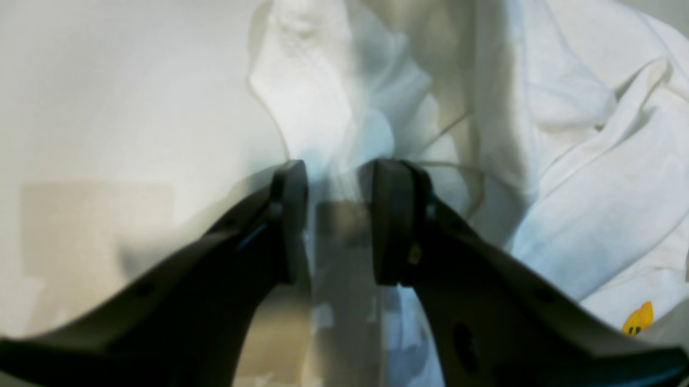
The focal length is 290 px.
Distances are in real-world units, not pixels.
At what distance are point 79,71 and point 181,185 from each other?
0.048 metres

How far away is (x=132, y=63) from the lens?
100mm

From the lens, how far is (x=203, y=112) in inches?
4.26

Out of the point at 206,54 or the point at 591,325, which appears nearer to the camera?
the point at 591,325

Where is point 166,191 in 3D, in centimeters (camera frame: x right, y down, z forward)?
(-6.8, -0.2, 10.7)

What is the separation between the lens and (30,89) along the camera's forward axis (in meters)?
0.093

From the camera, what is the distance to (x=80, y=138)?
0.099m

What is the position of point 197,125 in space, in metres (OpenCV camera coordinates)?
(-0.056, -0.026, 0.108)

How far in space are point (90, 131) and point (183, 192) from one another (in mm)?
35

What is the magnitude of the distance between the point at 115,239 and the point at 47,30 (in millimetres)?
72

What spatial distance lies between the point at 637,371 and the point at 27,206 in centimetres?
16.4

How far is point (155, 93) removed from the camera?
10.3 cm

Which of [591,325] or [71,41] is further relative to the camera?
[71,41]

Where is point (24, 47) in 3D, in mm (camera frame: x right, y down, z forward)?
(-104, -48, 91)

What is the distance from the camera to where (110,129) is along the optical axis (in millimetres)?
101

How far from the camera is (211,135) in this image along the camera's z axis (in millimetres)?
109

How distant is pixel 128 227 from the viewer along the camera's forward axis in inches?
4.19

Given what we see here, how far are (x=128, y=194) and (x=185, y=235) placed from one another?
0.080 ft

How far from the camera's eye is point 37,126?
0.095 metres

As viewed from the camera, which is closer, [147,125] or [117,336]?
[117,336]
